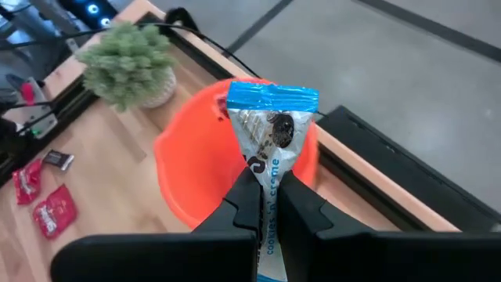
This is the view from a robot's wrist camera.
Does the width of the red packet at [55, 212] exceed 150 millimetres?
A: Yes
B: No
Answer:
B
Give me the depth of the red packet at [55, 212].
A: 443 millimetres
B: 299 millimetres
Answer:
A
